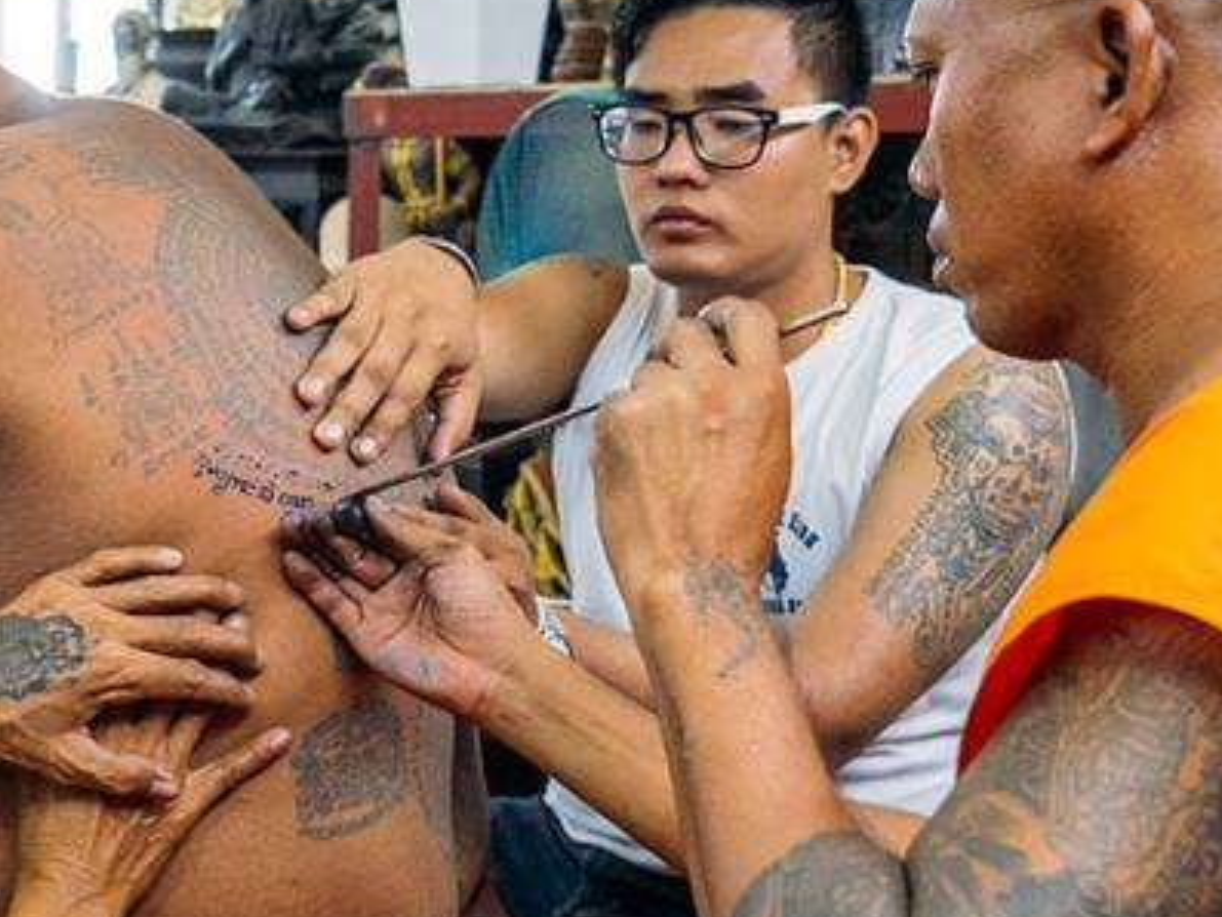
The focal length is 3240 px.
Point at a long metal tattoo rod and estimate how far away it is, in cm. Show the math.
Location: (521, 438)
Opposite edges: (330, 518), (848, 303)
Size in the image = sqrt((848 - 330)**2 + (518 - 303)**2) = 561 px
Physical size ~ 28.6 cm
Distance = focal length * physical size / size in the image = 3240 * 28.6 / 561 = 165.2 cm
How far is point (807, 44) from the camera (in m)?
2.010
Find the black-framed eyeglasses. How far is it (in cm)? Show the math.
Location: (703, 130)
Opposite edges: (598, 136), (841, 112)
Size in the image = sqrt((841 - 598)**2 + (136 - 112)**2) = 244 px
Physical size ~ 14.9 cm
Distance = focal length * physical size / size in the image = 3240 * 14.9 / 244 = 197.9 cm
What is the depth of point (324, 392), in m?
1.662
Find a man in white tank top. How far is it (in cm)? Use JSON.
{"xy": [835, 580], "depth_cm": 180.7}
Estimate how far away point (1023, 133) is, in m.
1.328
